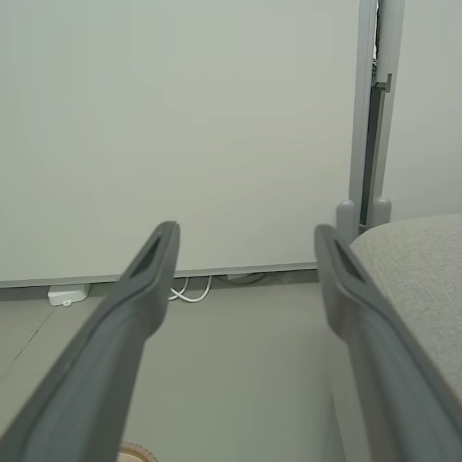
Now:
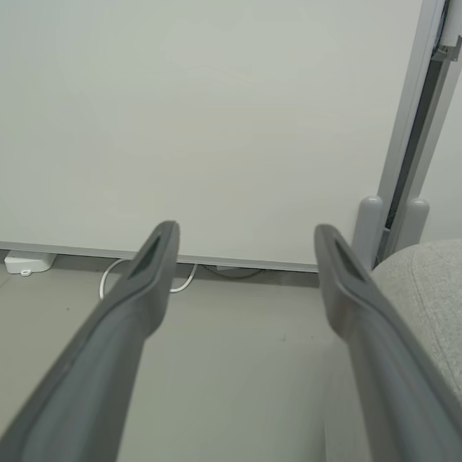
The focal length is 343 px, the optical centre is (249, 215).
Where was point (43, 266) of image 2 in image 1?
[81, 295]
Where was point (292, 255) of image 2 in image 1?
[289, 257]
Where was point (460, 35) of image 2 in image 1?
[389, 73]
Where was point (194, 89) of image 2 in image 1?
[195, 137]
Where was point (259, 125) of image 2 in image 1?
[248, 157]
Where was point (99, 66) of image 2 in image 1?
[120, 128]
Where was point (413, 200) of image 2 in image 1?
[377, 199]
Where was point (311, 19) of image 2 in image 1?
[277, 76]
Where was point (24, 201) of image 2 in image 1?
[63, 241]
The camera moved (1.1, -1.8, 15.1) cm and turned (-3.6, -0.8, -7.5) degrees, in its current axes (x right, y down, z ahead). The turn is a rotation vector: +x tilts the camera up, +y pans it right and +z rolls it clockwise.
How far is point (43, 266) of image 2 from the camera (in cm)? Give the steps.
Match in image 1: (81, 295)
Lens distortion: small
Without the rotation = (81, 295) rotated by (3.6, 0.8, 7.5) degrees = (81, 250)
Parallax in x = 81 - 43 = 38 px
Pixels from centre = 81 - 249 = -168 px
Depth = (focal length * move right - pixels from centre * move ahead) / parallax = (343 * 1.1 - (-168) * 15.1) / 38 = (377.3 - (-2536.8)) / 38 = 2914.1 / 38 = 76.7 cm
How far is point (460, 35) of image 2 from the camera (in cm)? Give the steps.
Match in image 1: (389, 73)
Lens distortion: too large to triangulate
Depth: about 47.3 cm
